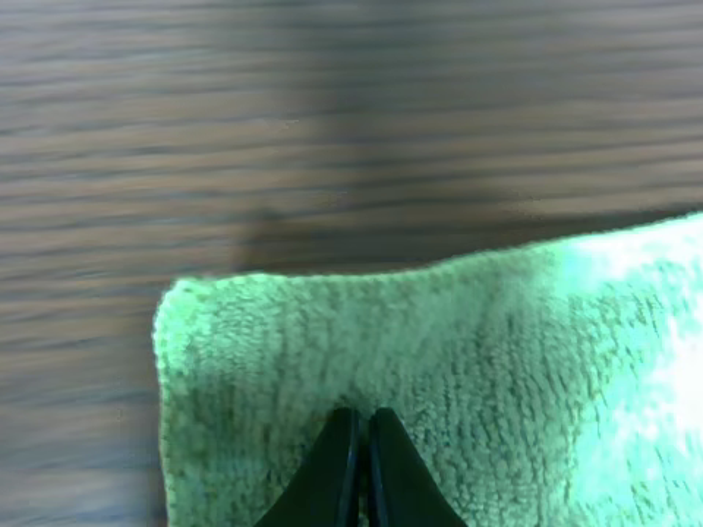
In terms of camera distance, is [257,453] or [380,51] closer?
[257,453]

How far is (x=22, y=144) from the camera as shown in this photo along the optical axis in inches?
4.29

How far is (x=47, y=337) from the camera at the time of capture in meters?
0.100

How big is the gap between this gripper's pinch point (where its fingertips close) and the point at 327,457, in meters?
0.025

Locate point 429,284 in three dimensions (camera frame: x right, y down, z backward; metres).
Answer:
(0.017, 0.005, -0.102)

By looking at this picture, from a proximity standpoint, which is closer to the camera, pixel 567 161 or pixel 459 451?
pixel 459 451

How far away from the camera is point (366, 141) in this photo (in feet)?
0.376

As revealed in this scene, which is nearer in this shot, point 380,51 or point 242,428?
point 242,428

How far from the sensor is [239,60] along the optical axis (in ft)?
0.384

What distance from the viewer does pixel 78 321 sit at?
10.1 centimetres

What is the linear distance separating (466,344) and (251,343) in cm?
4.5

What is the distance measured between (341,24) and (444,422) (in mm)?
99

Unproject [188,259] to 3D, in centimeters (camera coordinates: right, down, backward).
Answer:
(-3.6, -0.1, -10.5)

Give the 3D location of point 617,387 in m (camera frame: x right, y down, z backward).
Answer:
(0.056, 0.026, -0.098)

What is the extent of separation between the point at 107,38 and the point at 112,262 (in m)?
0.056

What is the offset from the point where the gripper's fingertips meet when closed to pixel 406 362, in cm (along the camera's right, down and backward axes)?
(1.1, -1.4, -0.3)

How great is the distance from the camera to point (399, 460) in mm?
70

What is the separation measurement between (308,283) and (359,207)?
0.022 metres

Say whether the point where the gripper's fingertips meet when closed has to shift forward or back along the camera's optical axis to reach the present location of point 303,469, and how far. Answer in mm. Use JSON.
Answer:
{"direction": "back", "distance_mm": 27}

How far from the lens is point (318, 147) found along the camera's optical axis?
0.113 meters

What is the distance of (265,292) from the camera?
3.96 inches

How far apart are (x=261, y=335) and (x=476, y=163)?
65 mm

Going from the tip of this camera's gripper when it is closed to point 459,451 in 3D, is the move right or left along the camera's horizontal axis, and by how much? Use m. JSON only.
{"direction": "right", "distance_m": 0.021}

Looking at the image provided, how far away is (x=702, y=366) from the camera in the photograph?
10.2 centimetres
